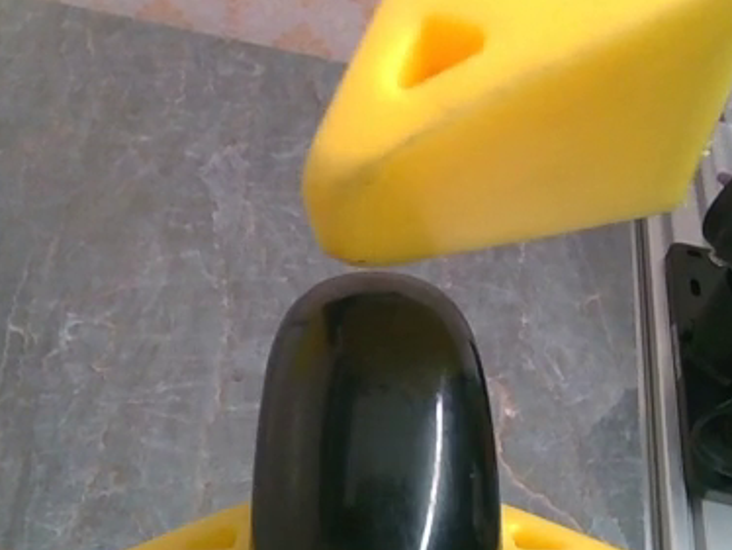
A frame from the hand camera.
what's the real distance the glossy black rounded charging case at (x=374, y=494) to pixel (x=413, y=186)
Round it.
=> Approx. 2 cm
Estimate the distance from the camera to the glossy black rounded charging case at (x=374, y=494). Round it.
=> Approx. 6 cm
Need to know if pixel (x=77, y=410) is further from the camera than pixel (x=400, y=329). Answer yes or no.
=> Yes
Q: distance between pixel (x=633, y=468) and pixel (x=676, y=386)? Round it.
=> Approx. 7 cm
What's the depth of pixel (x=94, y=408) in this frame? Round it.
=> Approx. 41 cm
